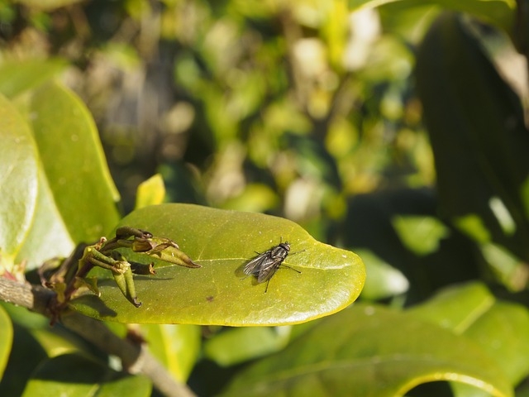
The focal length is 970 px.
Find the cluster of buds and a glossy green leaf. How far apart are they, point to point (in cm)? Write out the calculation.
Cluster of buds: pixel (113, 263), depth ~ 13.8 cm
Glossy green leaf: pixel (228, 276), depth ~ 14.3 cm
Difference in the image plane ~ 1.6 cm
Depth difference = 14.3 - 13.8 = 0.5 cm
Distance = sqrt(difference in the image plane**2 + depth difference**2) = sqrt(1.6**2 + 0.5**2) = 1.7 cm
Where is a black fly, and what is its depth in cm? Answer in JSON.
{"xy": [269, 263], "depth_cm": 14.1}
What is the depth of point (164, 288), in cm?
14.4
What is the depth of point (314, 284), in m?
0.140
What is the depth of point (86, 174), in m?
0.187
